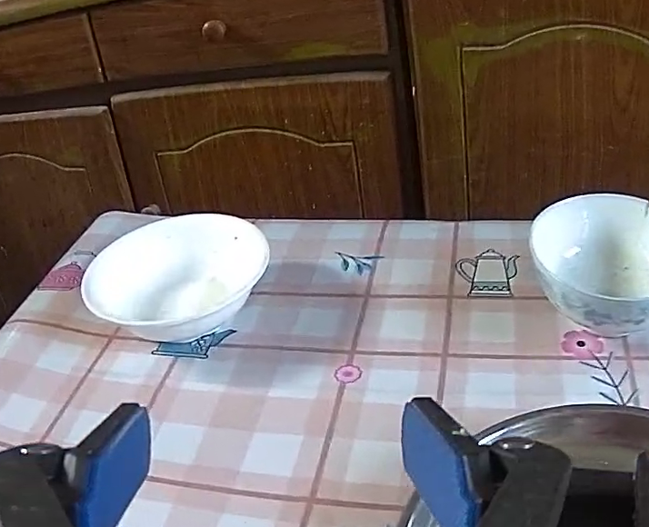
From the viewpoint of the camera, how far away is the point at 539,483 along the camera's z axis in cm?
8.6

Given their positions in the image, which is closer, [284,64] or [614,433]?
[614,433]

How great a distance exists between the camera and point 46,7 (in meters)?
0.777

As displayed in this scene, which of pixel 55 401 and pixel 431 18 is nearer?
pixel 55 401

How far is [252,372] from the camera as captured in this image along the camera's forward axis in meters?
0.492

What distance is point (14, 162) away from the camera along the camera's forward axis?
0.920 m

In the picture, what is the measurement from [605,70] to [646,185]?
0.146 m

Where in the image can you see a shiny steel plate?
(616, 433)

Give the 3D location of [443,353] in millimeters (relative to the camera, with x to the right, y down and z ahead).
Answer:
(86, 66, 483)

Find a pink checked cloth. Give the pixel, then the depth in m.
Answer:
(362, 397), 0.456 m

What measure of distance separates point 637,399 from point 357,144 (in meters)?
0.472

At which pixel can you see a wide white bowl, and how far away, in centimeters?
(175,276), 57.5 centimeters

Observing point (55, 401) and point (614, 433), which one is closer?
point (614, 433)

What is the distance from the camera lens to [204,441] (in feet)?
1.438

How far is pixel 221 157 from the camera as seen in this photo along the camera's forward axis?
0.843 meters

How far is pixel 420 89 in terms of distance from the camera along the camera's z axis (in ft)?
2.395

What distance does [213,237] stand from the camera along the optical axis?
57.5cm

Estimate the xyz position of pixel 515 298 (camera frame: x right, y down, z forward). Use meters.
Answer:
(0.152, 0.028, 0.521)

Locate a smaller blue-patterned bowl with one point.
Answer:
[616,263]

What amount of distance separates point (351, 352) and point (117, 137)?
0.522 meters

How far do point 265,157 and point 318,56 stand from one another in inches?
5.88
